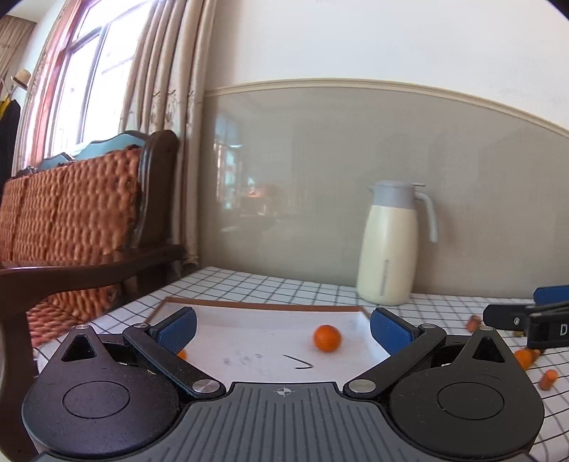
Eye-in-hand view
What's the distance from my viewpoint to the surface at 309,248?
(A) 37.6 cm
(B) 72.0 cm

B

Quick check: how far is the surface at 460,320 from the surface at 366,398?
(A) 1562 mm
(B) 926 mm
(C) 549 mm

C

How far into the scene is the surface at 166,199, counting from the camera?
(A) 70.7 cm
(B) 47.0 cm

A

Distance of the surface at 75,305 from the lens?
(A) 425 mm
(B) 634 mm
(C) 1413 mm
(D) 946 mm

B

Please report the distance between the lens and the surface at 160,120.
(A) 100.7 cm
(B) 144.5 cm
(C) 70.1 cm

C

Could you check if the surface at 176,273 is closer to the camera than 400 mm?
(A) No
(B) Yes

A

